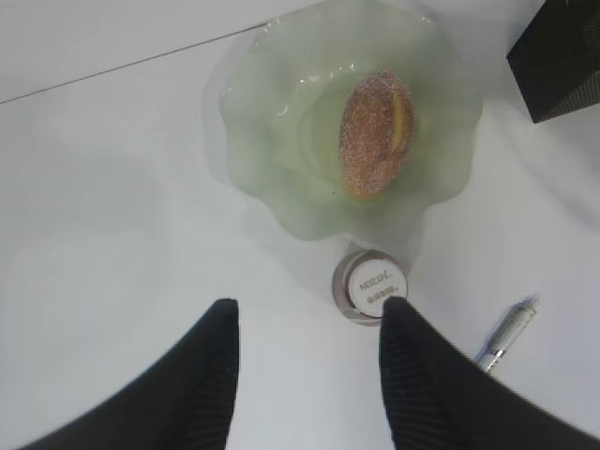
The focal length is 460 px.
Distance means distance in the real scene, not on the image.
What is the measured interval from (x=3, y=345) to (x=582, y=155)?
1.847 feet

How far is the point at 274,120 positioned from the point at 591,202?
29.4 cm

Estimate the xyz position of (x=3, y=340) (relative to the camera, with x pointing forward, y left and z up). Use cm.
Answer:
(43.8, 28.0, -12.4)

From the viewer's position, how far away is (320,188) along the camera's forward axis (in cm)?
43.2

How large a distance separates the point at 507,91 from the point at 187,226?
32.8 cm

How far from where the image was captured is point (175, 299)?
0.429 meters

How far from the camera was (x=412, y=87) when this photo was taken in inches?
16.80

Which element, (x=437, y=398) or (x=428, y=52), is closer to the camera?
(x=437, y=398)

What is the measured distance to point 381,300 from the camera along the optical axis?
0.834 feet

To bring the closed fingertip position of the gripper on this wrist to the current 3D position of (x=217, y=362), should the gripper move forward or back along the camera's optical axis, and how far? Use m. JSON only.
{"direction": "back", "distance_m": 0.026}

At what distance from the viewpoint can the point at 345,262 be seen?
346mm

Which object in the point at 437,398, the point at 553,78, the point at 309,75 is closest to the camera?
the point at 437,398

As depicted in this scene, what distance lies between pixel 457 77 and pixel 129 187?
317mm

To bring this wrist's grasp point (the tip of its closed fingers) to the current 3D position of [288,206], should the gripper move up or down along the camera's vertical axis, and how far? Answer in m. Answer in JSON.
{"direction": "up", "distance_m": 0.034}

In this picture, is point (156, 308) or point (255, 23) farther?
point (255, 23)

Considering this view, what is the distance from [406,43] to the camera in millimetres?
411

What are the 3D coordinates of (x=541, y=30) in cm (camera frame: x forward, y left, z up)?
(37.1, -19.2, 14.3)

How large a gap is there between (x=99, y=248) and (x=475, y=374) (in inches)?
16.71

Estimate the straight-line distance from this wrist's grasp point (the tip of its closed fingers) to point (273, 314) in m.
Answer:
0.307

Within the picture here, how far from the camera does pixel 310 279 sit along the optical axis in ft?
1.382

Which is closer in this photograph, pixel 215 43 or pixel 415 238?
pixel 415 238

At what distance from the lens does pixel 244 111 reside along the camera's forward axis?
411mm

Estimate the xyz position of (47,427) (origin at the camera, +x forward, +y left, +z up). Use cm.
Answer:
(42.1, 23.0, -19.8)

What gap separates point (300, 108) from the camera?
0.443m

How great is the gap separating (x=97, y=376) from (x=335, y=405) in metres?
0.217

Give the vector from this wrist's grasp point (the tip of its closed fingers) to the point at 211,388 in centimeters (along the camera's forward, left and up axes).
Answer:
(-2.9, 2.0, -0.3)

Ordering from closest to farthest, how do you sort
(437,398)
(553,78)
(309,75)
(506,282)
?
1. (437,398)
2. (553,78)
3. (506,282)
4. (309,75)
